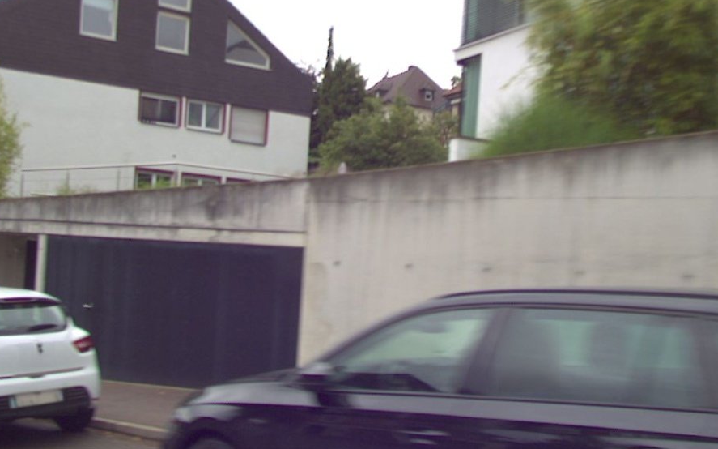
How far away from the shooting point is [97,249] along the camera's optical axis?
12.3m

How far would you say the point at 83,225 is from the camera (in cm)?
1252

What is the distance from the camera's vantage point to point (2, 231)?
13.9 meters

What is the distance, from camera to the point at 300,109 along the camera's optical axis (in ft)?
99.6

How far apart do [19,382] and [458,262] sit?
4376 millimetres

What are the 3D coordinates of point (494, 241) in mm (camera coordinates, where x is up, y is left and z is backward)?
(-165, -1368, -8218)

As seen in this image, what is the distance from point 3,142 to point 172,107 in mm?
9537

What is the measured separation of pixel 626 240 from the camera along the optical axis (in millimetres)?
7390

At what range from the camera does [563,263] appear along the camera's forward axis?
25.4 feet

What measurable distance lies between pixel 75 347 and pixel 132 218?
14.8 ft

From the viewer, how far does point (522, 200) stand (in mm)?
8061

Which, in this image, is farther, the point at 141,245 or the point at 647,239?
the point at 141,245

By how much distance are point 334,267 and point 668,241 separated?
3834 mm

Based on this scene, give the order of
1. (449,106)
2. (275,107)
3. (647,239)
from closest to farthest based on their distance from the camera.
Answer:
1. (647,239)
2. (275,107)
3. (449,106)

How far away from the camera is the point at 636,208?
24.1ft

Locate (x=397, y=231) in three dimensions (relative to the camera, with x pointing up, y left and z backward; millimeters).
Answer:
(-78, -432, -8991)

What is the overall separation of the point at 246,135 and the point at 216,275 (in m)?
19.1

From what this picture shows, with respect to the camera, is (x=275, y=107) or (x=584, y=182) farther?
(x=275, y=107)

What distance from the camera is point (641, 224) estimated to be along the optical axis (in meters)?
7.31

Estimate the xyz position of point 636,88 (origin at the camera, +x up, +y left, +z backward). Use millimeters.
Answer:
(1499, -3180, -9415)

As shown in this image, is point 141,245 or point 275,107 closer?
point 141,245

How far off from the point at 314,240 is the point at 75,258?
4838mm

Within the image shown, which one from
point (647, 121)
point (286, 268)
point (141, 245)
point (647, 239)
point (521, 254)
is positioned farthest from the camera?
point (141, 245)
